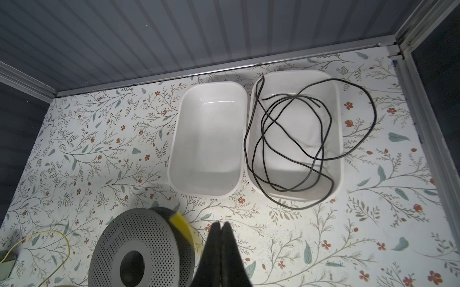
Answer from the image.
**Question:** To push the grey perforated disc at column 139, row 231 off the farther of the photo's left and right edges, which side of it do I poke, right or left?
**Answer:** Left

**Question:** To grab the grey spool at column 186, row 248, should the gripper head left or right in the camera's view?
**Answer:** Left

